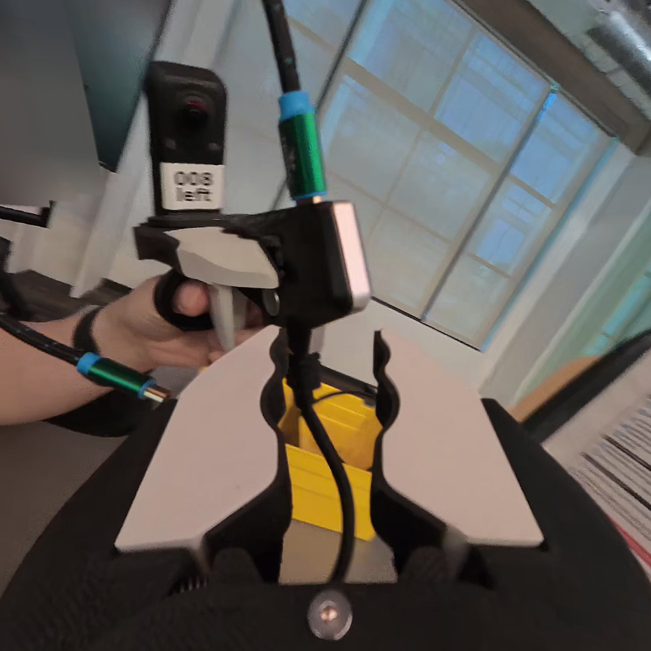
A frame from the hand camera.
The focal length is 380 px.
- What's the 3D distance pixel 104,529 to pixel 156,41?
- 155.8 centimeters.
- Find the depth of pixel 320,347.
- 17.5 centimeters.
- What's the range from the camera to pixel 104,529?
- 6.4 centimeters.
